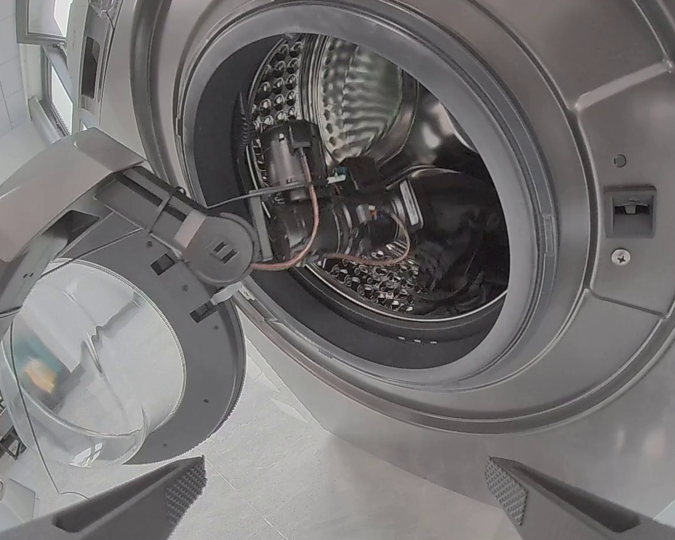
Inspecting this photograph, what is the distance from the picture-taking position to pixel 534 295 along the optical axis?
0.140 metres

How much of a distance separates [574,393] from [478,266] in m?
0.136

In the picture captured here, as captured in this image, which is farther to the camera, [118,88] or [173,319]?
[173,319]

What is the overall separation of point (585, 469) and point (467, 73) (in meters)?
0.300

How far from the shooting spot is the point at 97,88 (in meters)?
0.271

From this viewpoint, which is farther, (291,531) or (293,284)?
(291,531)

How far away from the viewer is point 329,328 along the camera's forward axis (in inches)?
13.70

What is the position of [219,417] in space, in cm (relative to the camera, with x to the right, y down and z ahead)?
(-18.1, 22.0, 40.6)

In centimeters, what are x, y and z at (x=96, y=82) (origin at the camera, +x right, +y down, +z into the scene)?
(-27.5, -22.7, 26.3)

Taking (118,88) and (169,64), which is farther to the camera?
(118,88)

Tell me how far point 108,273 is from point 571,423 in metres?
0.477

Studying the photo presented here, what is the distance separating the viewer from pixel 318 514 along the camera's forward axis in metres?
0.449

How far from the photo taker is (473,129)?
114 millimetres

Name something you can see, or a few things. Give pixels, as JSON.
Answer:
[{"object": "door latch", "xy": [629, 209]}]

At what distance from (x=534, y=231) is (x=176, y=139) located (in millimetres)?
294

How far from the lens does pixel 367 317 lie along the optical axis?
0.356m

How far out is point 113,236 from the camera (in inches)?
11.86

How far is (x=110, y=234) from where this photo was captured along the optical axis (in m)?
0.300
